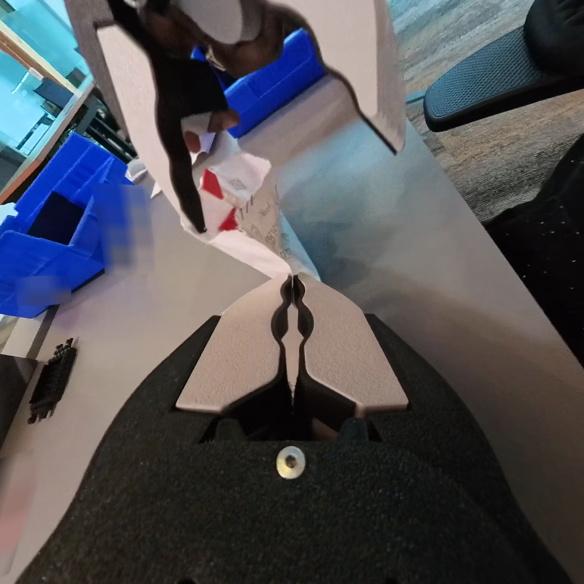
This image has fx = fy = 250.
> distance camera the grey bench seen at (157, 316)
(Unit: inches) Format: JSON
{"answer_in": 10.1}
> Judging by depth only, is the blue bins seen at (48, 249) nearer to the viewer than the black chair seen at (493, 95)? Format: JSON
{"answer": false}
> The spot at pixel (67, 249) is it farther from camera than the spot at pixel (96, 39)? Format: JSON
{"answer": true}
> Which sits in front relative to the camera, the spot at pixel (344, 241) or the spot at pixel (34, 352)? Format: JSON
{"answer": "spot at pixel (344, 241)"}
> How much farther into the scene does the spot at pixel (331, 168) lie than the spot at pixel (554, 189)? (Unit: inches) Format: JSON
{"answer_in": 2.5}
